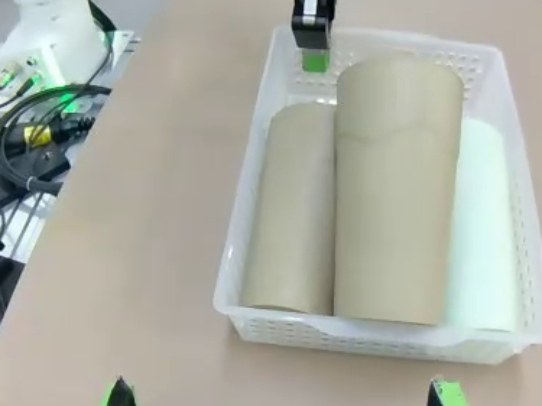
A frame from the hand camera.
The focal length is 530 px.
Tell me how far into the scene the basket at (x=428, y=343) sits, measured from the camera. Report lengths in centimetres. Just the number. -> 30.3
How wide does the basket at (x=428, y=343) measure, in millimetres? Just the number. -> 211
